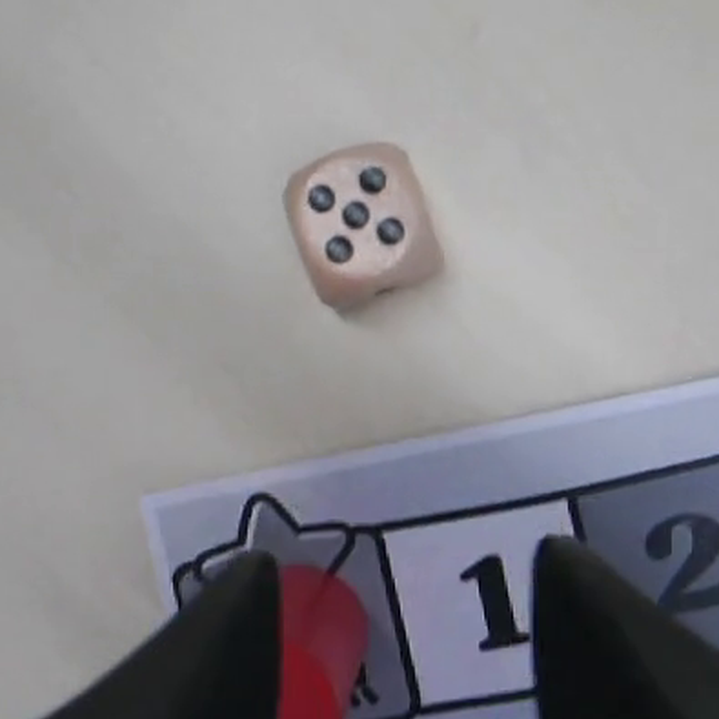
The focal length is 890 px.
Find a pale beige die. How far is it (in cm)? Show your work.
Location: (377, 246)
Opposite edges: (335, 151), (385, 290)
Apparent span = sqrt((385 - 335)^2 + (290 - 151)^2) = 148 px
Real span ≈ 3.0 cm
Depth = focal length * real span / apparent span = 890 * 3.0 / 148 = 18.0 cm
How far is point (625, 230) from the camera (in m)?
0.209
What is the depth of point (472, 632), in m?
0.215
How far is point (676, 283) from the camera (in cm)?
20.8
